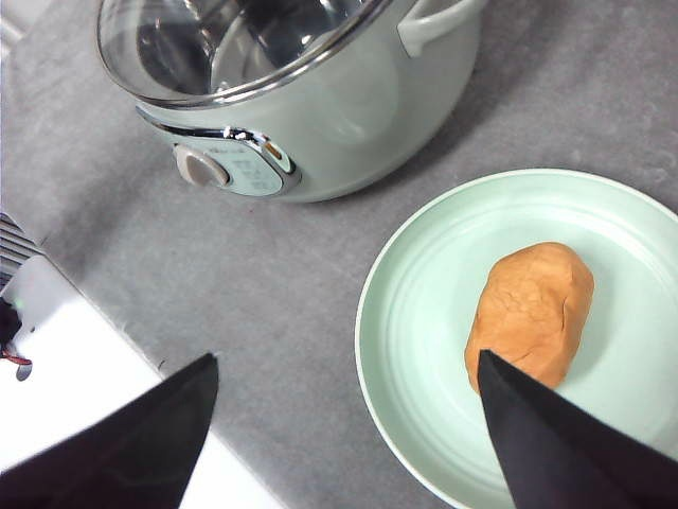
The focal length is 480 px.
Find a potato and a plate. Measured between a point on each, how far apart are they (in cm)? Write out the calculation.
Potato: pixel (529, 308), depth: about 23.4 cm
Plate: pixel (412, 319), depth: about 31.1 cm
Offset in the image plane: about 4.9 cm
Depth offset = 31.1 - 23.4 = 7.7 cm
Distance = sqrt(offset in the image plane^2 + depth offset^2) = sqrt(4.9^2 + 7.7^2) = 9.1 cm
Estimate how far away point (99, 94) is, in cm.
54.7
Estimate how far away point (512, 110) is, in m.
0.35
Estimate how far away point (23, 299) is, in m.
0.47
